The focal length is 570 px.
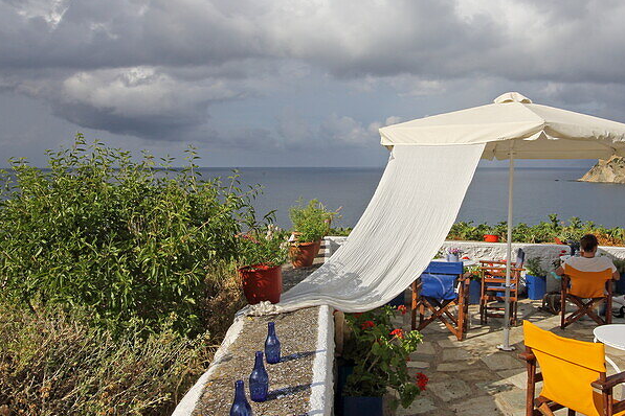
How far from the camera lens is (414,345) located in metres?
3.92

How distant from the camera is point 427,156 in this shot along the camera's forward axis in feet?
16.5

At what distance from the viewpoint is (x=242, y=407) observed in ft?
8.21

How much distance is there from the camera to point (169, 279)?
4.34 meters

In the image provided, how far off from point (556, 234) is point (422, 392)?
5805 millimetres

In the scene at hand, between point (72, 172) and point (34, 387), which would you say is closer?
point (34, 387)

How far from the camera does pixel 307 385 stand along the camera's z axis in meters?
3.08

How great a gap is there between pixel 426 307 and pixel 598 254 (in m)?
2.17

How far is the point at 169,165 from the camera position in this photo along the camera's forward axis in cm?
486

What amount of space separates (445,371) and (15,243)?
3.51m

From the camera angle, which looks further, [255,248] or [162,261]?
[255,248]

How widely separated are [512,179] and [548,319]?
198 cm

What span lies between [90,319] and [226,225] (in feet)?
3.66

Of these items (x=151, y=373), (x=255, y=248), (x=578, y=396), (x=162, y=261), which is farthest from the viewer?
(x=255, y=248)

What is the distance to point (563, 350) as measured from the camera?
3.01 metres

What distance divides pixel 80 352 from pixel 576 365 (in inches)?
112

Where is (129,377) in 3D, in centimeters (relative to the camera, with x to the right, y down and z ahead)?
(-102, 97, 353)

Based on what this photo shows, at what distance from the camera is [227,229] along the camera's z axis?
15.2 feet

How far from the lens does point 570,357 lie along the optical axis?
9.77ft

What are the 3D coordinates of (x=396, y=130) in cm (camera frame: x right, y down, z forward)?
(81, -74, 530)

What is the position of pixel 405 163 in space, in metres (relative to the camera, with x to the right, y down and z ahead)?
(0.90, -0.42, 5.30)

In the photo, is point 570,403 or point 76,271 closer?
point 570,403

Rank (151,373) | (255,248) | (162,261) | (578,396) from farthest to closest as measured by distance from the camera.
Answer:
1. (255,248)
2. (162,261)
3. (151,373)
4. (578,396)
